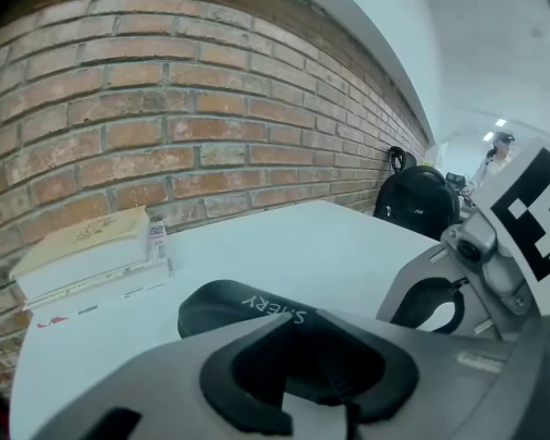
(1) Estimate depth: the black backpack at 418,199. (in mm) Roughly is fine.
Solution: 453
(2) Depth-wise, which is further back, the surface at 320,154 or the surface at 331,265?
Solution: surface at 320,154
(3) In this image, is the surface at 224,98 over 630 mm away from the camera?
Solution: Nope
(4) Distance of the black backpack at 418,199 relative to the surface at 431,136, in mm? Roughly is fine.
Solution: 2029
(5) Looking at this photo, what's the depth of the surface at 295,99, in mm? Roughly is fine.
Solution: 427
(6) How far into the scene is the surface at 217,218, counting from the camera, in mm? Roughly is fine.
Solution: 411
